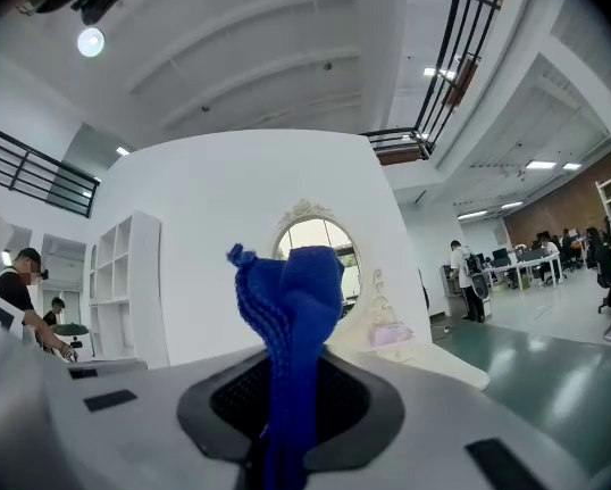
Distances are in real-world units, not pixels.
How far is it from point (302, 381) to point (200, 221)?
1.19 metres

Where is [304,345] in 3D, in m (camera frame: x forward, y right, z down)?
(0.079, 0.000, 0.050)

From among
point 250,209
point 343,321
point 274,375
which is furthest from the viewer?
point 250,209

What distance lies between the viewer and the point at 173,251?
1.00m

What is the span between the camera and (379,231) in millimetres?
821

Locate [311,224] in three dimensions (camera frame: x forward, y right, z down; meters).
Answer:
(0.903, 0.033, -0.108)

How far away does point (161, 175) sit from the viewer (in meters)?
1.26

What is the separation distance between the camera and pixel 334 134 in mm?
1051

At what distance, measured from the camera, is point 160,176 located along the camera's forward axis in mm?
1256

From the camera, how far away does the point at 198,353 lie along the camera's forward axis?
79.3 cm

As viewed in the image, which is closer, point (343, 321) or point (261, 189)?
point (343, 321)

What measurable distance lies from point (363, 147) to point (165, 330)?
5.835 feet

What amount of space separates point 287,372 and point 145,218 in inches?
57.13

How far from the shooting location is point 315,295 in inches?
3.55

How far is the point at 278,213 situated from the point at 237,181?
399 mm

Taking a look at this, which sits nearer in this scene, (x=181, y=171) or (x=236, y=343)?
(x=236, y=343)

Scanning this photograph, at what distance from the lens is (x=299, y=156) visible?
1.02 m

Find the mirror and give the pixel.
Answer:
[315, 237]
